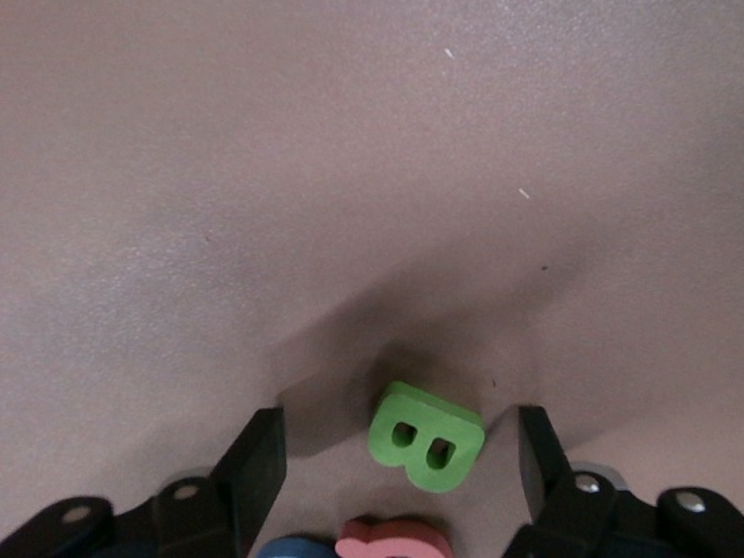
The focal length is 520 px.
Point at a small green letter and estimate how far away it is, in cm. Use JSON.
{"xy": [421, 433], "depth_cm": 14.8}
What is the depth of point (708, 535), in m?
0.09
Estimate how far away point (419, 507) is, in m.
0.16
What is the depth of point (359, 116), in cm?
13.9
